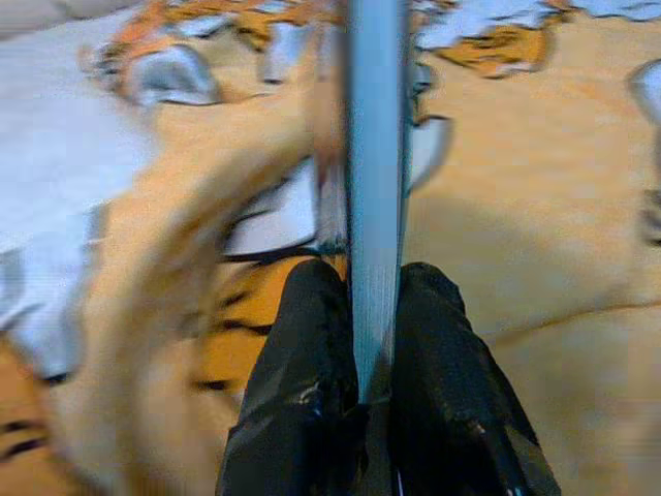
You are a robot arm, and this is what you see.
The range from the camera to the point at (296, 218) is 27 centimeters.
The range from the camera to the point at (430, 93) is 42 centimeters.
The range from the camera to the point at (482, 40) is 50 centimeters.
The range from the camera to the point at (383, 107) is 7 centimeters.
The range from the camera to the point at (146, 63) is 46 centimeters.
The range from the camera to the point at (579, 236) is 26 centimeters.
